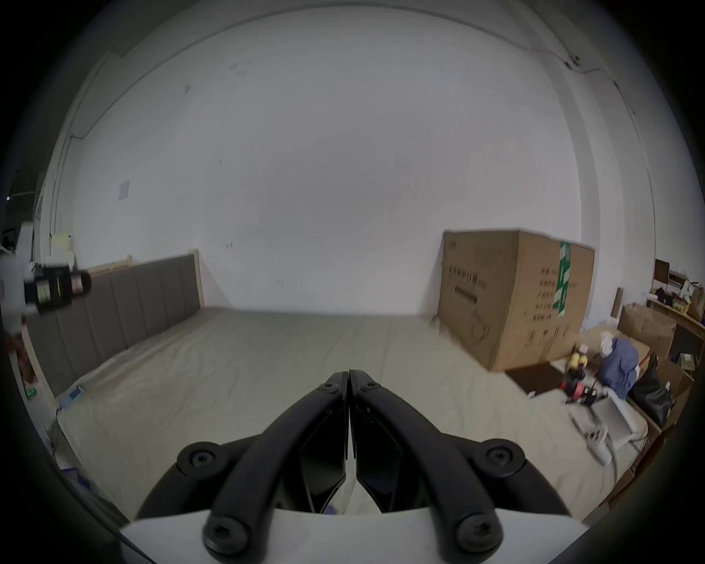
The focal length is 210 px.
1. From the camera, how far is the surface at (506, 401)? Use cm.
43.6
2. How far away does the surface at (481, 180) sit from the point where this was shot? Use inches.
39.5
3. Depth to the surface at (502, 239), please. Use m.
0.574
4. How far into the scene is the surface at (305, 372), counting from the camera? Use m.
0.618
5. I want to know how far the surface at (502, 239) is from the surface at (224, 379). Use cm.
100.6
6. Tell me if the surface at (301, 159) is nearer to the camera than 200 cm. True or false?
True.
